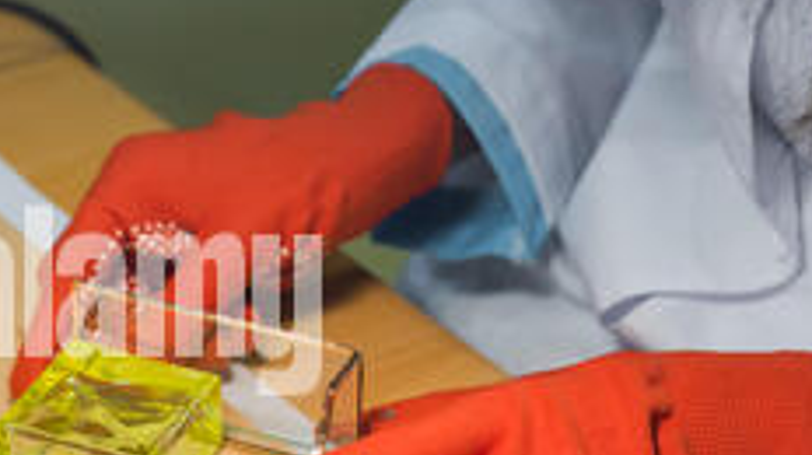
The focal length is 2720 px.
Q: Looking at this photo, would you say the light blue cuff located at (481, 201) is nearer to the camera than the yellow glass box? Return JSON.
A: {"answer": false}
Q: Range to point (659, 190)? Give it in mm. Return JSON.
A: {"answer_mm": 1133}
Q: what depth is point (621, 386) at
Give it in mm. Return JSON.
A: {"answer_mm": 929}
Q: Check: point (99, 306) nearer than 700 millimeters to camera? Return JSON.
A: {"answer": false}
